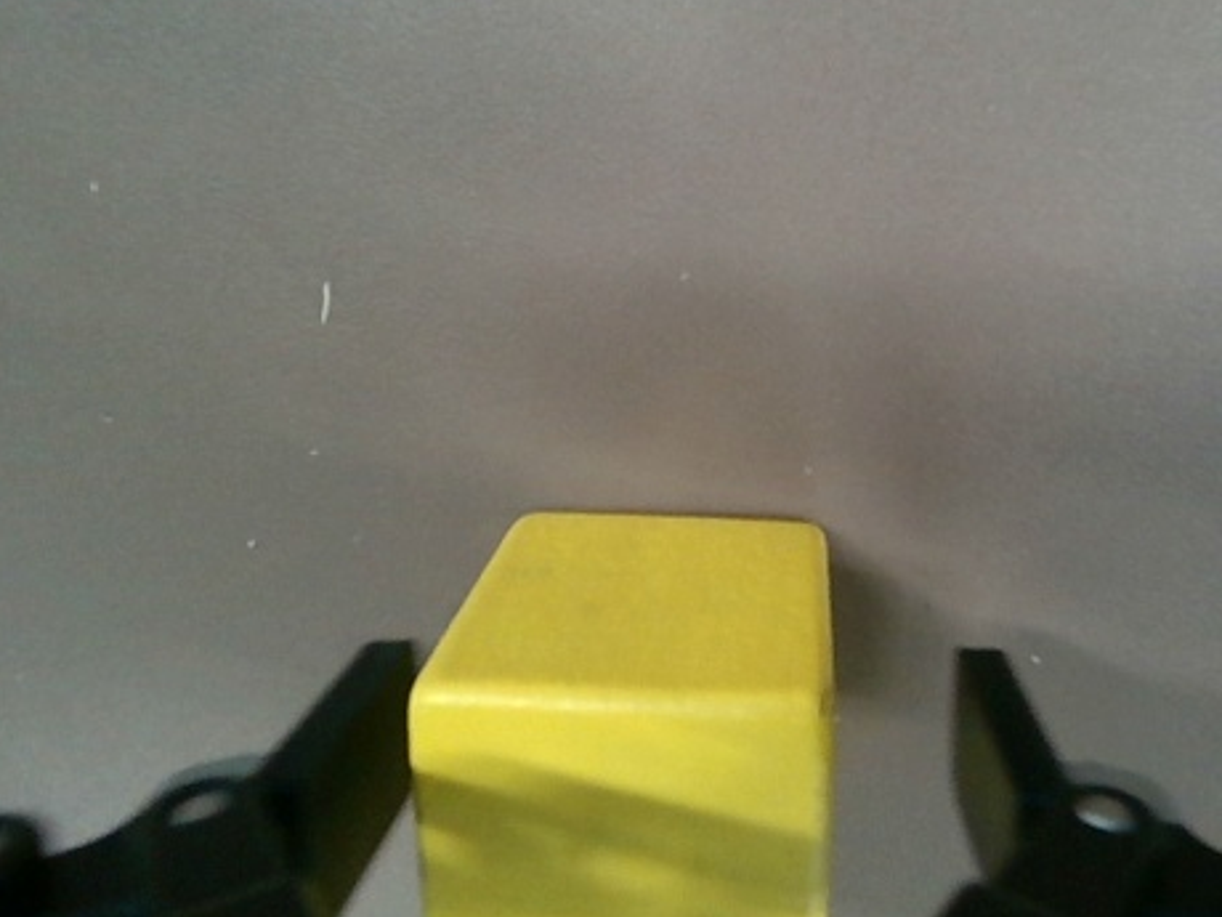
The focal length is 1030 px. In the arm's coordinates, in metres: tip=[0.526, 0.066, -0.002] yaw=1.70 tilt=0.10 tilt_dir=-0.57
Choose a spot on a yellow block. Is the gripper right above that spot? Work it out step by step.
Yellow block: at (628, 705)
Where the gripper would land: (696, 684)
Gap right in the picture ≈ -0.003 m
Gap up in the picture ≈ 0.023 m (measured parallel to the ground, though from here the point appears below the landing spot)
Picture right, in the arm's axes = (cos(yaw), sin(yaw)) = (cos(1.70), sin(1.70)) = (-0.129, 0.992)
Picture up, in the arm's axes = (-sin(yaw), cos(yaw)) = (-0.992, -0.129)
Move = gap right · picture right + gap up · picture up = -0.003 · (-0.129, 0.992) + 0.023 · (-0.992, -0.129) = (-0.022, -0.006) m
New position = tip + move = (0.526, 0.066) + (-0.022, -0.006) = (0.504, 0.060) m
Distance to move = √((-0.022)² + (-0.006)²) = 0.023 m
Lined up (within 0.02 m)? 0.023 ≥ 0.02, so no
